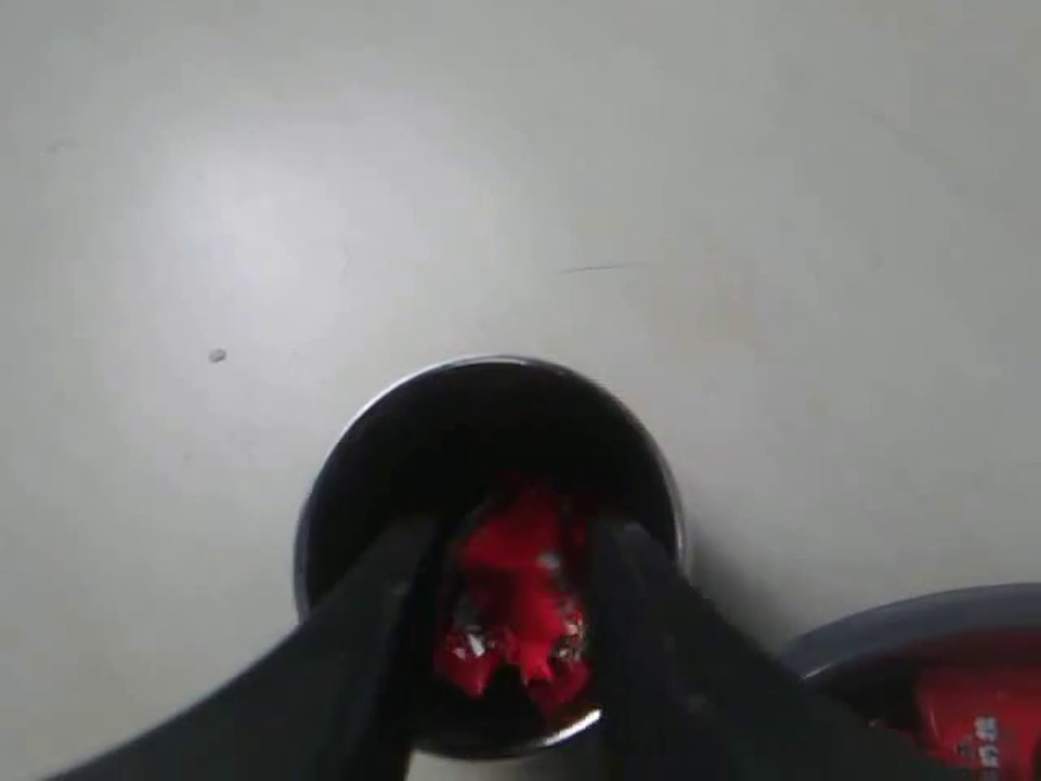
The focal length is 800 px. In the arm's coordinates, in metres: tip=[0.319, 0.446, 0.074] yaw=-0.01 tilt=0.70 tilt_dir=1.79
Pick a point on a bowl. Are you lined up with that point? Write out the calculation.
Bowl: pixel (435, 443)
Going straight down, the gripper lands at: (548, 583)
Offset right in the picture: about -0.023 m
Offset up in the picture: about 0.028 m
Picture right, in the arm's axes = (cos(yaw), sin(yaw)) = (cos(-0.01), sin(-0.01)) = (1.000, -0.010)
Picture up, in the arm's axes = (-sin(yaw), cos(yaw)) = (0.010, 1.000)
Move = offset right * picture right + offset up * picture up = -0.023 * (1.000, -0.010) + 0.028 * (0.010, 1.000) = (-0.023, 0.028) m
Target = tip + move = (0.319, 0.446) + (-0.023, 0.028) = (0.296, 0.474) m
Distance to move = sqrt((-0.023)^2 + 0.028^2) = 0.036 m
Lined up (within 0.02 m)? 0.036 >= 0.02, so no
